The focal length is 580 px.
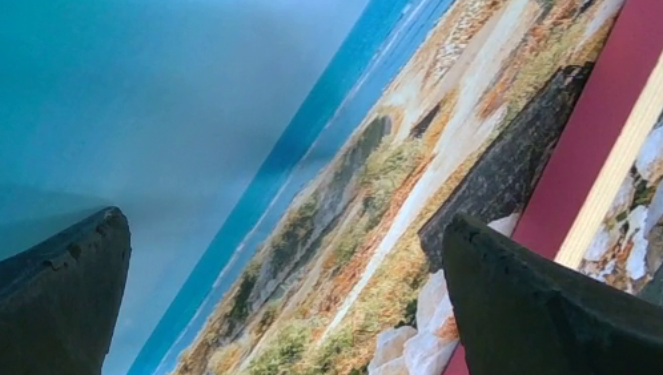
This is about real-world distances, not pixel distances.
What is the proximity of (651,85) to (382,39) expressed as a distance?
0.094m

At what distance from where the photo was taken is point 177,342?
17.5cm

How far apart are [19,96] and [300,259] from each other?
0.093m

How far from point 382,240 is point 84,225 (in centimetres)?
9.7

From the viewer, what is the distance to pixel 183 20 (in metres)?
0.131

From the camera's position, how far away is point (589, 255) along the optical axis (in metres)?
0.246

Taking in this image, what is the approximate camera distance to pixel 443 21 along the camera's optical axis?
16.2cm

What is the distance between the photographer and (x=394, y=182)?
181 mm

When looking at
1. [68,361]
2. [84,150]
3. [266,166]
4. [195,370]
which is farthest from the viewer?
[195,370]

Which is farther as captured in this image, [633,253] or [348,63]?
[633,253]

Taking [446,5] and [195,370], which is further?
[195,370]

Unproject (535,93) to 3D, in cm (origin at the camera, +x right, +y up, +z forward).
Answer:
(6.6, 3.1, 19.0)

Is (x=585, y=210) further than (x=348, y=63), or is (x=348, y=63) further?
(x=585, y=210)

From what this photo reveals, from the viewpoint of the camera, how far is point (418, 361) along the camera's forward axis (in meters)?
0.230

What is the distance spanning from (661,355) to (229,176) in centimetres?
11.2

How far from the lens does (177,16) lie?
0.130 m

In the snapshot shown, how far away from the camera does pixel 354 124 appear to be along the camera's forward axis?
165 millimetres

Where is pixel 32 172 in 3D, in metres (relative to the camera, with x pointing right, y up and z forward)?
(-0.071, 0.004, 0.132)

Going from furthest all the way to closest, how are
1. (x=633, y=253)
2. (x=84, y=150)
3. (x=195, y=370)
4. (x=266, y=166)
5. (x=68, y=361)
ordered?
(x=633, y=253), (x=195, y=370), (x=266, y=166), (x=84, y=150), (x=68, y=361)

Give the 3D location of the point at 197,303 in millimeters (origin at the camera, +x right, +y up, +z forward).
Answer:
(-40, -34, 171)

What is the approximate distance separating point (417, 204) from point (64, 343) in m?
0.116

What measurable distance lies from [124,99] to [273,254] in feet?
0.217

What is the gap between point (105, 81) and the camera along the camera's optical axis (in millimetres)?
130
